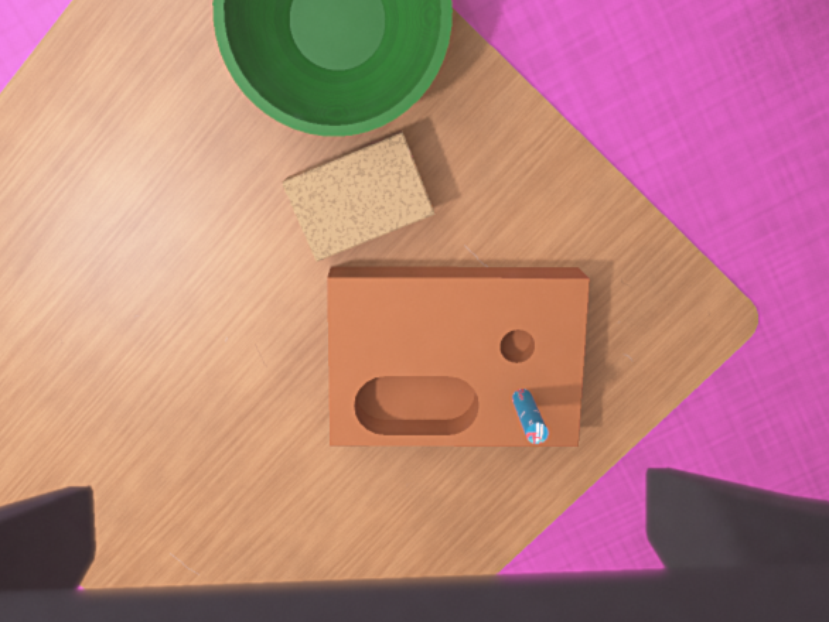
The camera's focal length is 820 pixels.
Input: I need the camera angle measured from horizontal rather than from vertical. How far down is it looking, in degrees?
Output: 74
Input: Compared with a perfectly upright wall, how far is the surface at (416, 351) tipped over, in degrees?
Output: 90
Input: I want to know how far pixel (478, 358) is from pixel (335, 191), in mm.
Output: 106
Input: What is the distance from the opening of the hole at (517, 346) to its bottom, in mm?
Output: 12
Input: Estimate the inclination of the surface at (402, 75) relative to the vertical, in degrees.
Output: 34
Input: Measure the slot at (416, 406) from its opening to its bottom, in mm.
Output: 19
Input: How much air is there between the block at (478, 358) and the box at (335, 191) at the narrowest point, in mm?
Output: 9
